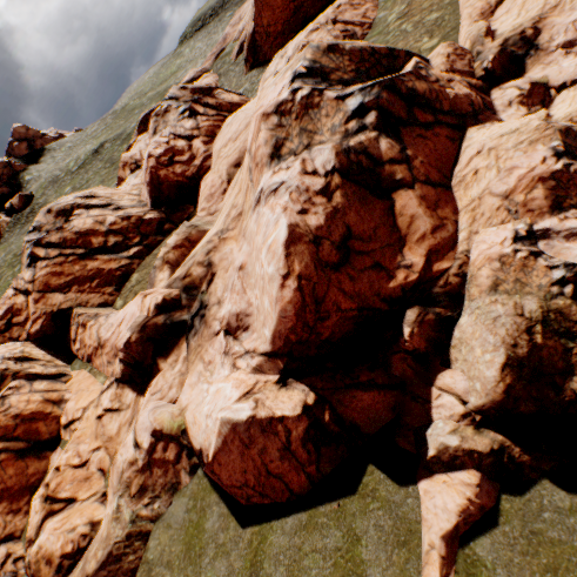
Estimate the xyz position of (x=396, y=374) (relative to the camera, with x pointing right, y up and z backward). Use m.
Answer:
(3.41, -2.71, -11.59)

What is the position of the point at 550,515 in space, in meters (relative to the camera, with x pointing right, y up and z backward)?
(5.89, -5.10, -8.01)

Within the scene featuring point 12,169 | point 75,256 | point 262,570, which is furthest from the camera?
point 12,169

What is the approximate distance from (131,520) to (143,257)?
2060 cm

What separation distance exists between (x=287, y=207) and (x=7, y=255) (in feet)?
203

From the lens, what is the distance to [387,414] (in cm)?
1132

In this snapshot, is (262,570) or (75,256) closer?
(262,570)

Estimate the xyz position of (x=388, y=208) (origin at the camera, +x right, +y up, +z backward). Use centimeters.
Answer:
(337, 265, -1268)

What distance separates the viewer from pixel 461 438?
30.5ft

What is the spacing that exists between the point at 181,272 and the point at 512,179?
1566cm

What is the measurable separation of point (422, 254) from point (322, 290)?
11.4ft

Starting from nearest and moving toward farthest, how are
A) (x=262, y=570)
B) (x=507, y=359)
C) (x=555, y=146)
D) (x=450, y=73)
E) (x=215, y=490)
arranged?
(x=507, y=359)
(x=555, y=146)
(x=262, y=570)
(x=215, y=490)
(x=450, y=73)

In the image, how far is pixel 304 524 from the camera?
36.1ft

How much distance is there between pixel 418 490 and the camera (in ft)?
31.9

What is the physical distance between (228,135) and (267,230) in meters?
20.2

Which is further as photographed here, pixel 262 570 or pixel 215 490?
pixel 215 490

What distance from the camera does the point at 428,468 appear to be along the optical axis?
973 cm

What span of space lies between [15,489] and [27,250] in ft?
64.6

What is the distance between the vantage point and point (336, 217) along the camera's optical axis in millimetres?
12327

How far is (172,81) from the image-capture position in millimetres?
65604

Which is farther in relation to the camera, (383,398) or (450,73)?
(450,73)

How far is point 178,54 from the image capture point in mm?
76321

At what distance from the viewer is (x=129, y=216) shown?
3173 cm
